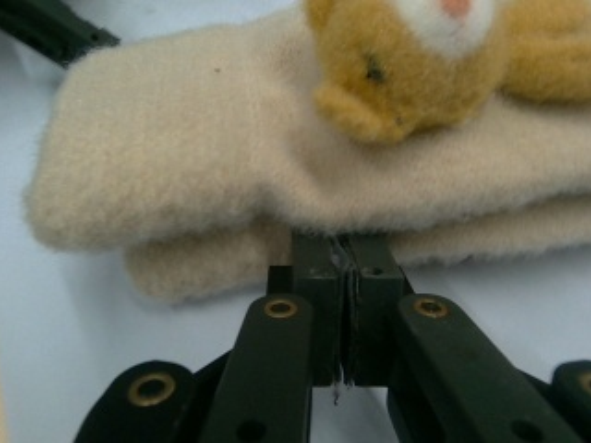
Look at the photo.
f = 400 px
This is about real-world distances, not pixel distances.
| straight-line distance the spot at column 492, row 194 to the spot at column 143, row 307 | 0.097 metres. |
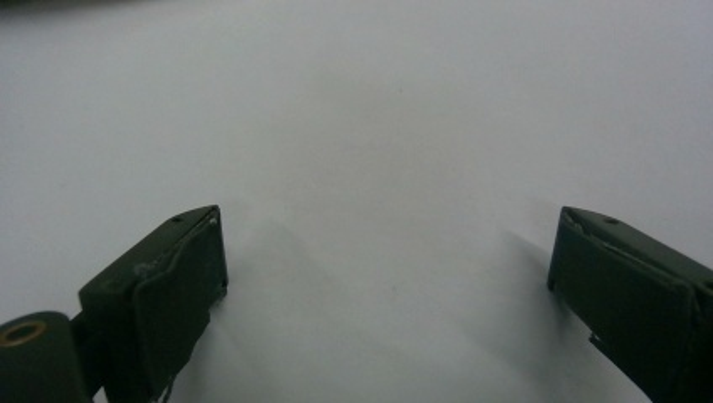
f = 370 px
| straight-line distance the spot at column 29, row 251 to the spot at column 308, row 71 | 0.107 metres. |
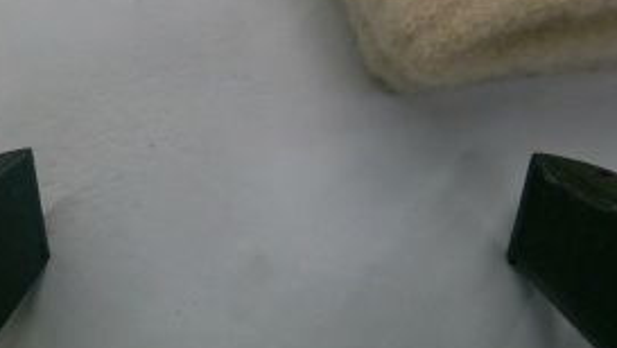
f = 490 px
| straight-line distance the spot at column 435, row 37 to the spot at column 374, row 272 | 0.045 metres. |
